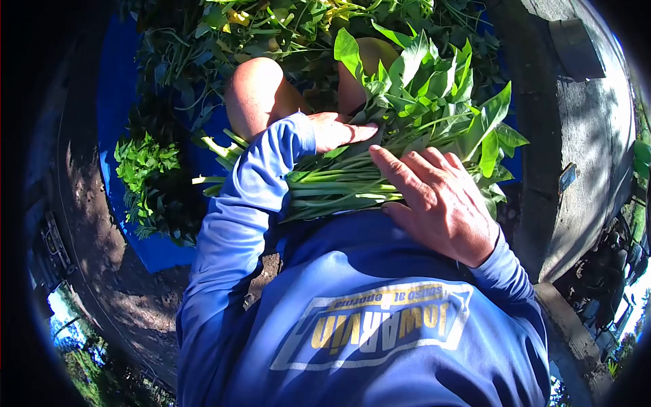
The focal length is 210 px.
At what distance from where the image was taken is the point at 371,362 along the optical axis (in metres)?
0.140

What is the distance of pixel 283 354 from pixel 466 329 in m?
0.175

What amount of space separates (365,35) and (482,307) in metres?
0.670

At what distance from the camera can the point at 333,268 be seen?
0.236 metres

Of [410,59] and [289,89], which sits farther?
[289,89]

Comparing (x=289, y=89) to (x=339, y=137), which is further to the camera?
(x=289, y=89)

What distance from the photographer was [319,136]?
252 millimetres

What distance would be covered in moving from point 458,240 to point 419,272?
6.8cm

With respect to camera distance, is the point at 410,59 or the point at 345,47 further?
the point at 345,47

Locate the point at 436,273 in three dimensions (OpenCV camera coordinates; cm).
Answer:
(11.6, 8.1, 24.1)

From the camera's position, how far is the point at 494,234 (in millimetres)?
193

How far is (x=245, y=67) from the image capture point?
243mm

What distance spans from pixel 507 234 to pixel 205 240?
116.7cm

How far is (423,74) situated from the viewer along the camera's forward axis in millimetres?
258

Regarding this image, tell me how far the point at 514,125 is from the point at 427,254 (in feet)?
2.652

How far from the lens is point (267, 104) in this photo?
27.6 cm

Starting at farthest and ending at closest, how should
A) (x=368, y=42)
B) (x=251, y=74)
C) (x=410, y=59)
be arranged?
(x=368, y=42) → (x=251, y=74) → (x=410, y=59)

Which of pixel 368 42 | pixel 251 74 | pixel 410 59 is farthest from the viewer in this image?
pixel 368 42

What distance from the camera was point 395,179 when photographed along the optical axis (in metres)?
0.223

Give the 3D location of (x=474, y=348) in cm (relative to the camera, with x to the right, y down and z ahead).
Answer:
(12.0, 12.9, 13.3)

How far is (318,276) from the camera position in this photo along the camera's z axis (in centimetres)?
22.5

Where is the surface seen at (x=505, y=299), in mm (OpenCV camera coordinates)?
(226, 126, 209)

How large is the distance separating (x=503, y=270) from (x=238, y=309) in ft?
1.145
